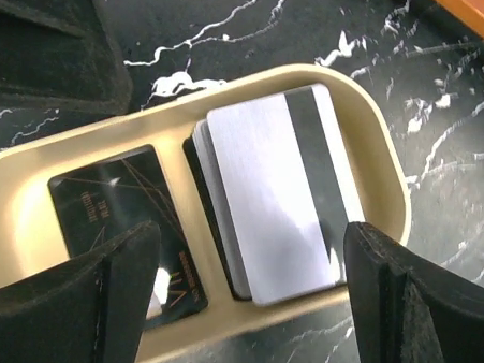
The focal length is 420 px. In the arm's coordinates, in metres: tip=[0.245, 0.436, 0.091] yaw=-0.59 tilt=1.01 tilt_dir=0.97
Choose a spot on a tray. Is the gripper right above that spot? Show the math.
Tray: pixel (0, 235)
Going straight down, the gripper lands at: (251, 229)
Gap right in the picture ≈ -0.117 m
Gap up in the picture ≈ -0.003 m
Picture right, in the arm's axes = (cos(yaw), sin(yaw)) = (cos(-0.59), sin(-0.59)) = (0.831, -0.556)
Picture up, in the arm's axes = (-sin(yaw), cos(yaw)) = (0.556, 0.831)
Move = gap right * picture right + gap up * picture up = -0.117 * (0.831, -0.556) + (-0.003) * (0.556, 0.831) = (-0.099, 0.063) m
Goal = tip + move = (0.245, 0.436) + (-0.099, 0.063) = (0.146, 0.499) m
Distance to move = sqrt((-0.099)^2 + 0.063^2) = 0.117 m
Lined up (within 0.02 m)? 0.117 >= 0.02, so no
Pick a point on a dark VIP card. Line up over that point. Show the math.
Dark VIP card: pixel (105, 198)
Going straight down, the gripper lands at: (251, 229)
Gap right in the picture ≈ -0.072 m
Gap up in the picture ≈ 0.016 m
Picture right, in the arm's axes = (cos(yaw), sin(yaw)) = (cos(-0.59), sin(-0.59)) = (0.831, -0.556)
Picture up, in the arm's axes = (-sin(yaw), cos(yaw)) = (0.556, 0.831)
Move = gap right * picture right + gap up * picture up = -0.072 * (0.831, -0.556) + 0.016 * (0.556, 0.831) = (-0.051, 0.053) m
Goal = tip + move = (0.245, 0.436) + (-0.051, 0.053) = (0.194, 0.489) m
Distance to move = sqrt((-0.051)^2 + 0.053^2) = 0.074 m
Lined up before the move (within 0.02 m)? 0.074 >= 0.02, so no
